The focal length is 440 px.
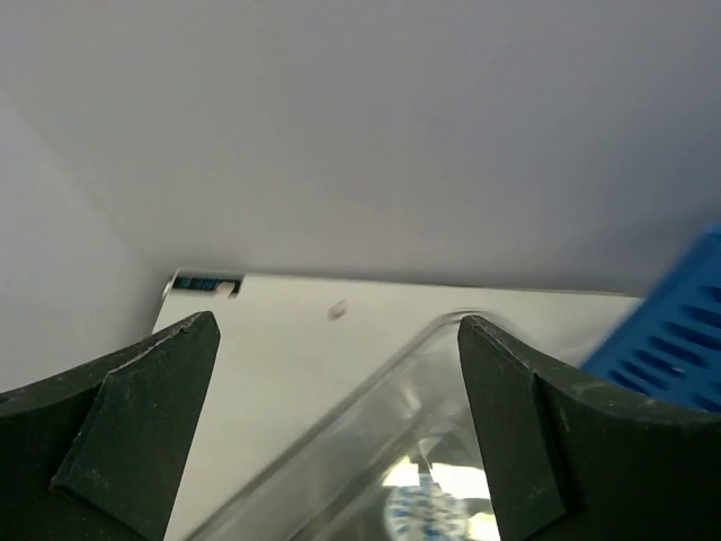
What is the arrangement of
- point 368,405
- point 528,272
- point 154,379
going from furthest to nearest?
point 528,272, point 368,405, point 154,379

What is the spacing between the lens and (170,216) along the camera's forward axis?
580 millimetres

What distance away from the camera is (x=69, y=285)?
51.9 centimetres

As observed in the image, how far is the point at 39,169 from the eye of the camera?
47.0 cm

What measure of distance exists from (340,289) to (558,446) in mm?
568

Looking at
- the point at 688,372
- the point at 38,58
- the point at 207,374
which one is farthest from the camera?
the point at 38,58

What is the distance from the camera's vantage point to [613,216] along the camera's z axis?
1.642 feet

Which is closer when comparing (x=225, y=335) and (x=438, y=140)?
(x=438, y=140)

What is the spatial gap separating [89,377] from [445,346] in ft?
1.75

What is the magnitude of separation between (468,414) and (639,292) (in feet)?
1.04

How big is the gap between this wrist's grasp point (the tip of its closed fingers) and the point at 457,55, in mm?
299

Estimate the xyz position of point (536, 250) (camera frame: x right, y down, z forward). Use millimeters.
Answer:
(238, -31, 567)

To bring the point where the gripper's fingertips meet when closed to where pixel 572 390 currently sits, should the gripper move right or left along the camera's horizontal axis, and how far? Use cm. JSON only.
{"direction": "right", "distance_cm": 4.7}

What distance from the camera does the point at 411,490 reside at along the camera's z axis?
1.625 ft

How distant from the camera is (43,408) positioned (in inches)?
2.75

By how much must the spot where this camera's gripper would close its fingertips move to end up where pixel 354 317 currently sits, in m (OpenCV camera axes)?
(0.009, 0.042, 0.469)

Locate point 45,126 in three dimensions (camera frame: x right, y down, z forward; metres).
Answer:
(-0.323, -0.156, 0.461)

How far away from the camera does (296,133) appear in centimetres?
44.1

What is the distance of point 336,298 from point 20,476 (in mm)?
573

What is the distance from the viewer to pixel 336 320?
61.7 centimetres

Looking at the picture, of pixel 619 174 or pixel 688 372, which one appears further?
pixel 619 174

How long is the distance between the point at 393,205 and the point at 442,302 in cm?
17.4

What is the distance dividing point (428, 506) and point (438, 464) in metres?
0.05

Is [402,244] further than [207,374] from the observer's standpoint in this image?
Yes

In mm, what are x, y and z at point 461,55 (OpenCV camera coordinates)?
(89, -178, 357)

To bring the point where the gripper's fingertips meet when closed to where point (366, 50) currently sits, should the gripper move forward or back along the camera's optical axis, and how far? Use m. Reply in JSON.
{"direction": "forward", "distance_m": 0.211}

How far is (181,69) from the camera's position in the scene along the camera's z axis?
0.39 m
